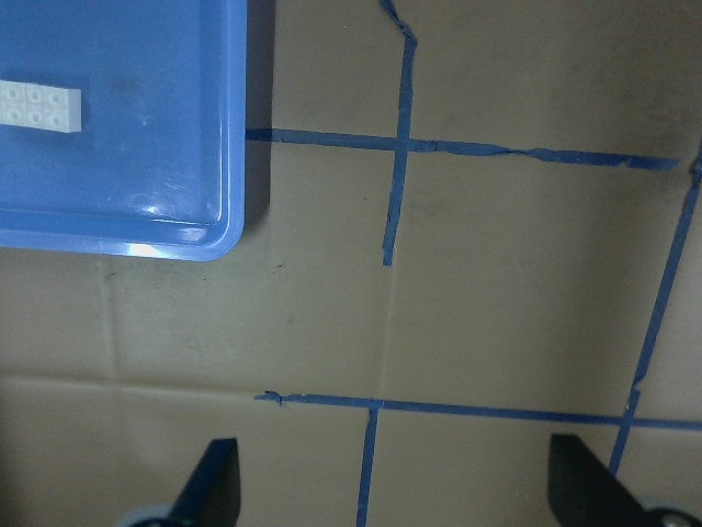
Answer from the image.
Sideways, where's the blocks compared to the fingertips?
(A) right: 24.9 centimeters
(B) left: 24.9 centimeters
Answer:
B
Give the along-axis distance from the fingertip plane to the blocks.
(A) 24.1 centimeters
(B) 12.8 centimeters
Answer:
A
What's the vertical misalignment between the gripper heading and the blocks, seen in the wrist cam?
(A) up: 14.9 centimeters
(B) down: 14.9 centimeters
Answer:
A
